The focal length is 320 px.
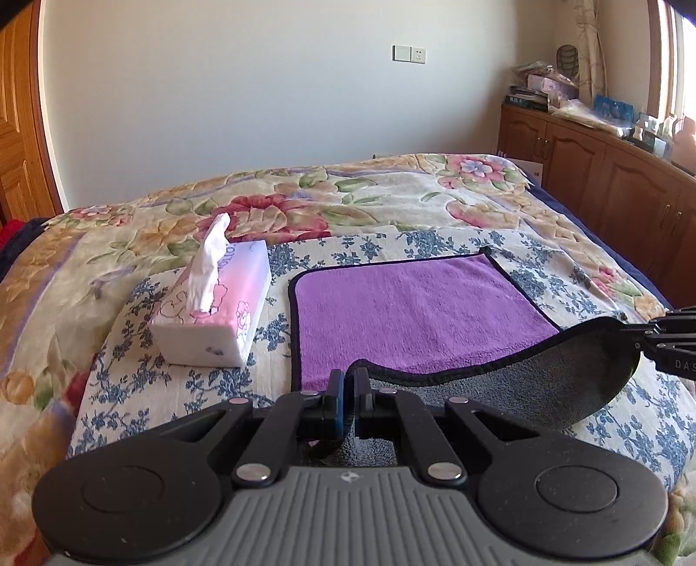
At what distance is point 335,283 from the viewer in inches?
15.30

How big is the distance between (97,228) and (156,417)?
23.80 inches

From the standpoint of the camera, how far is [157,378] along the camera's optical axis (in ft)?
0.884

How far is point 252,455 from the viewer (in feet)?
0.214

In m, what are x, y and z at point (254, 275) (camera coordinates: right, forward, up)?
(-0.099, 0.324, 0.027)

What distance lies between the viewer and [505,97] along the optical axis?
4.606 feet

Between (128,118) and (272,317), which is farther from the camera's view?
(128,118)

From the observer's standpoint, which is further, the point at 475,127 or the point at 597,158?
the point at 475,127

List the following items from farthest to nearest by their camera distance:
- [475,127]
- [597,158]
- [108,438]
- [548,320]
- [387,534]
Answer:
[475,127] > [597,158] > [548,320] > [108,438] > [387,534]

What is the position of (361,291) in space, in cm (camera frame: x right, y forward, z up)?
(1.1, 37.5, 1.2)

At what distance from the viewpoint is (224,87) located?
1.158m

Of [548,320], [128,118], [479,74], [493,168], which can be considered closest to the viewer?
[548,320]

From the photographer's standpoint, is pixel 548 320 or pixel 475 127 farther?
pixel 475 127

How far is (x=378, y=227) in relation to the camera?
528 mm

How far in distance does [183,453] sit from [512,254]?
1.635ft

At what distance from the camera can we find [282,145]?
1406mm

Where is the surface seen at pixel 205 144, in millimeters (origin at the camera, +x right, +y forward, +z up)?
(-696, 1304, 750)

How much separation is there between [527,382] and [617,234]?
4.001 ft

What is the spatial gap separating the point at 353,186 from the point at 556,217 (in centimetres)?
48.9

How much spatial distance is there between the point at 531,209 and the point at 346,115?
3.547 feet

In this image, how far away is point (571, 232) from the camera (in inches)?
22.81

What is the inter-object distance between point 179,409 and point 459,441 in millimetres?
249

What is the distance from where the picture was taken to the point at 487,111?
1.455m
